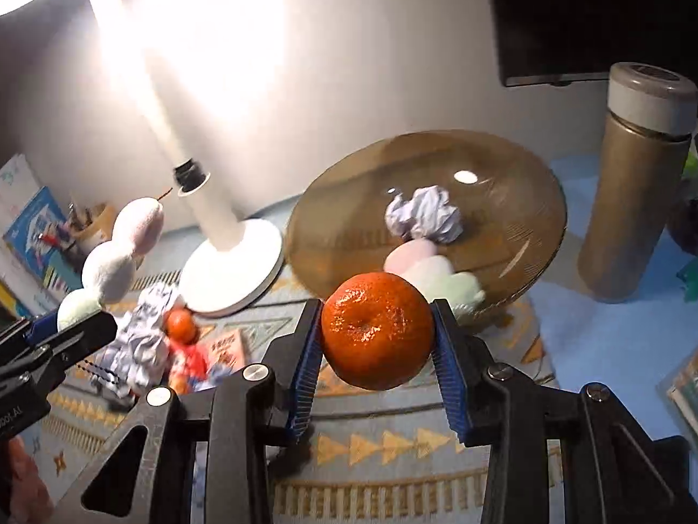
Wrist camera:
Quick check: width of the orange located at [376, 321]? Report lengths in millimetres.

It's about 38 mm across.

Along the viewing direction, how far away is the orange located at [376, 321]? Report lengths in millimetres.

About 104 mm from the camera.

